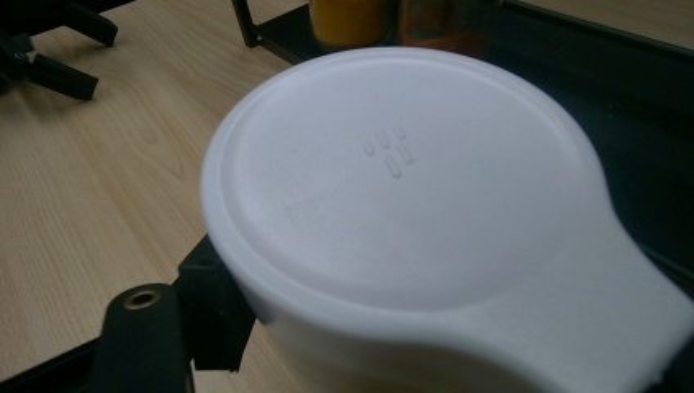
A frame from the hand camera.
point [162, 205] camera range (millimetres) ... 220
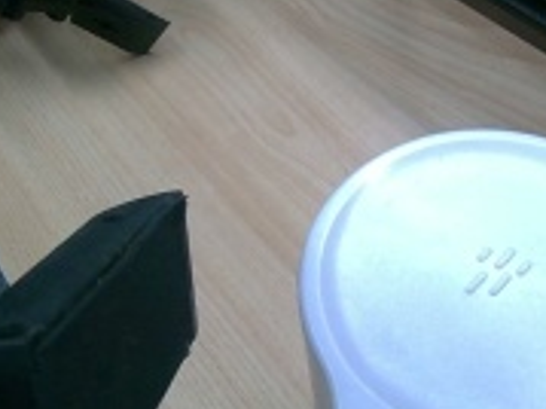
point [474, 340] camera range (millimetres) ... 88
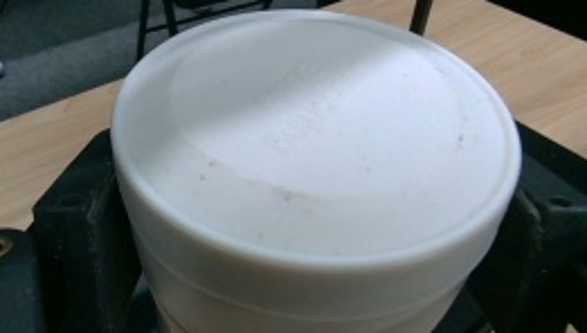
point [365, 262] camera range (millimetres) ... 49
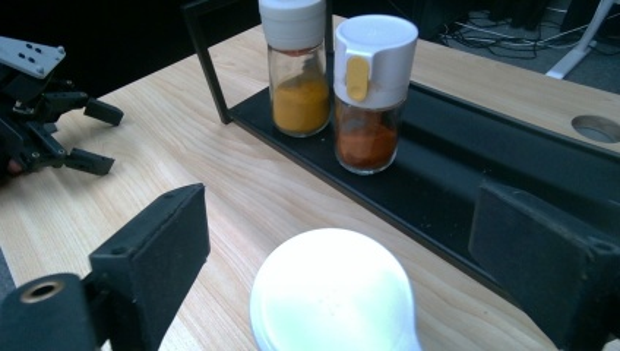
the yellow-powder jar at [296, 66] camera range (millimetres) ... 291
